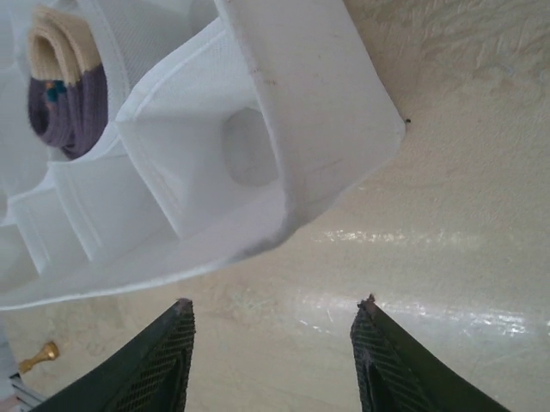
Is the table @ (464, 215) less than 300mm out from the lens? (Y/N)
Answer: Y.
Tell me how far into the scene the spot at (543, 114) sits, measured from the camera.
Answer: About 139mm.
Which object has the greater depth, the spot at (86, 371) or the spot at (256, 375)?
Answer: The spot at (86, 371).
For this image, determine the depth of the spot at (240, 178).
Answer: About 234mm.
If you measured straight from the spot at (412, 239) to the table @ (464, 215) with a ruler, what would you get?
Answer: About 29mm.
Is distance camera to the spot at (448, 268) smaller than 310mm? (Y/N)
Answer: Y.
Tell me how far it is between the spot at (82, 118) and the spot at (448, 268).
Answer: About 197mm.
